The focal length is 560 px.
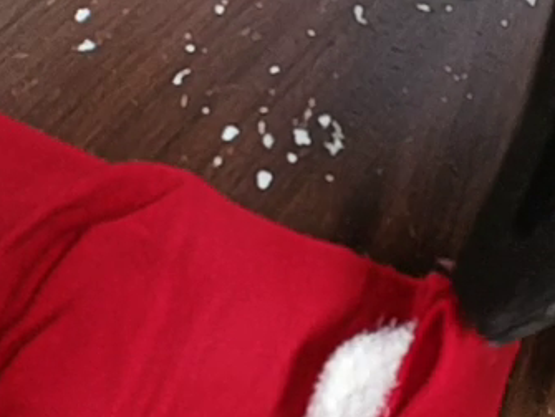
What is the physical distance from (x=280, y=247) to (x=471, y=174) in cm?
6.1

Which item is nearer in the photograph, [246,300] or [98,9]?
[246,300]

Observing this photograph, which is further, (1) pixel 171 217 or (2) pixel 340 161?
(2) pixel 340 161

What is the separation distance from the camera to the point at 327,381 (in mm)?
95

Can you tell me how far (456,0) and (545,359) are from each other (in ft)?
0.379

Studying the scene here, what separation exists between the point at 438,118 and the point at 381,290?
2.21 inches

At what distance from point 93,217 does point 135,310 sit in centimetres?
1.9

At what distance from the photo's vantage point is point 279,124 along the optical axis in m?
0.129

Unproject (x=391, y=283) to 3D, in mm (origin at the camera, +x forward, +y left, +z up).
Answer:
(114, -24, -16)

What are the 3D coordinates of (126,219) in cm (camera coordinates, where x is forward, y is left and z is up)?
(10.4, 2.9, -0.2)

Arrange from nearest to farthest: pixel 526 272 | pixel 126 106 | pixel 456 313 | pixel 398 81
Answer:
pixel 526 272 → pixel 456 313 → pixel 126 106 → pixel 398 81

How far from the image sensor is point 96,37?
0.125m

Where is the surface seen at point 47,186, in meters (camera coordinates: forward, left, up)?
(0.102, 0.045, 0.005)

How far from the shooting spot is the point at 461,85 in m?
0.152

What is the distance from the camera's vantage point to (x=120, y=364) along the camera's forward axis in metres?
0.093

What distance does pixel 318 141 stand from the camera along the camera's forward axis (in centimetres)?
13.0

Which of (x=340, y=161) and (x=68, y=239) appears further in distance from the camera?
(x=340, y=161)

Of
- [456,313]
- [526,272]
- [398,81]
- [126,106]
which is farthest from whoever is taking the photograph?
[398,81]

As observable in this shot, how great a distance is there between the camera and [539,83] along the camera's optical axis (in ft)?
0.275

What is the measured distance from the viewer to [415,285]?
11.5 cm

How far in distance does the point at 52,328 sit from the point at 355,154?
78 millimetres

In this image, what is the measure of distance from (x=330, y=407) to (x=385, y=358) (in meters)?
0.013

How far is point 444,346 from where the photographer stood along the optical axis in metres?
0.094
